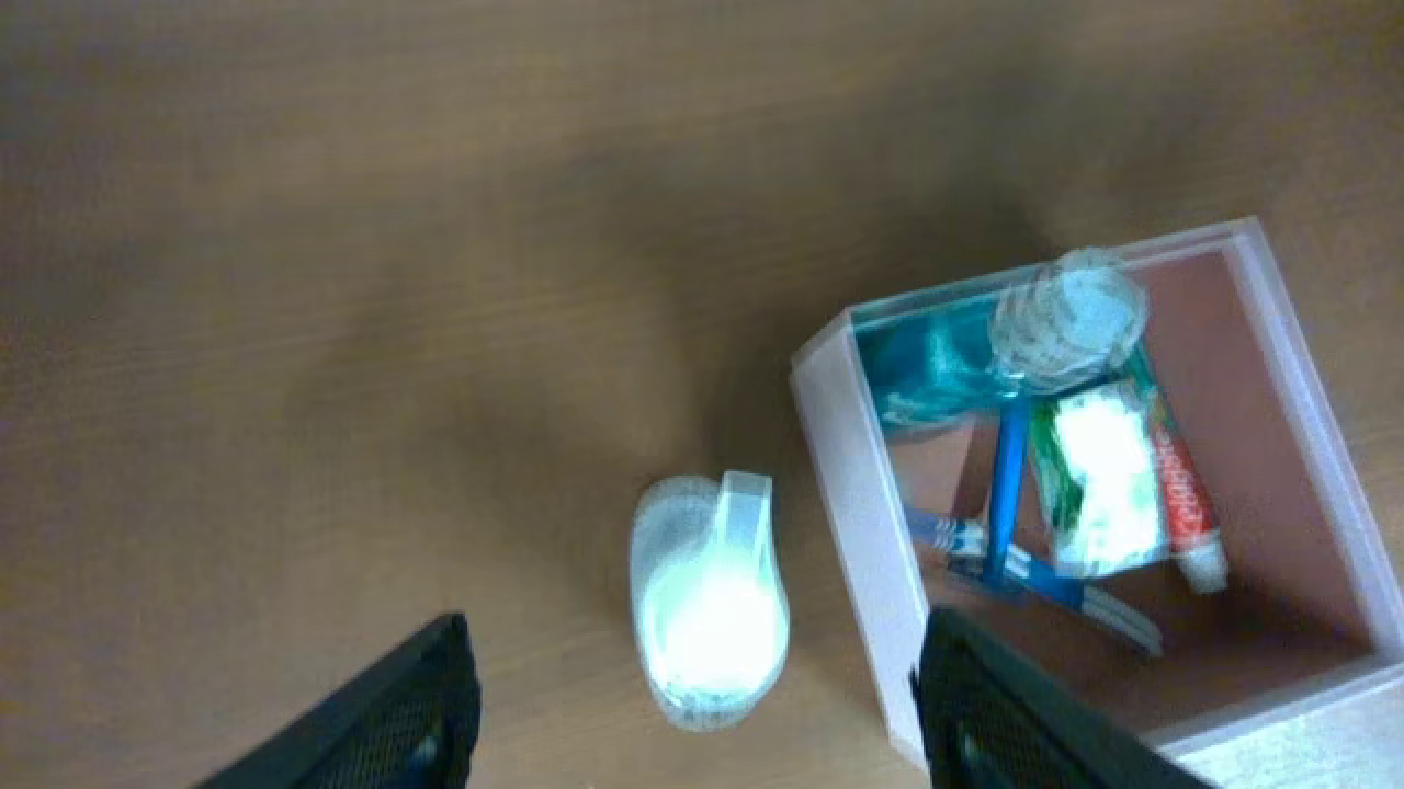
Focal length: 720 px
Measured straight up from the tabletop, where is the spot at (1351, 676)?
8.4 cm

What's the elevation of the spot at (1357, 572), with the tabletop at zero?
8.3 cm

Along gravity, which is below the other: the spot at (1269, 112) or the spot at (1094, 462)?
The spot at (1269, 112)

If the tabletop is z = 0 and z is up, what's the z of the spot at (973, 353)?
14.1 cm

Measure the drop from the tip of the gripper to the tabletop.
25.7 cm

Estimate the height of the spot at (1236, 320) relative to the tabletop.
7.2 cm

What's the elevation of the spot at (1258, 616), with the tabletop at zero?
2.6 cm

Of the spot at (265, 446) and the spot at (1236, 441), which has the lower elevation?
The spot at (265, 446)

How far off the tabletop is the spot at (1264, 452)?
6.1 cm

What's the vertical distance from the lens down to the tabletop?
35.6 cm

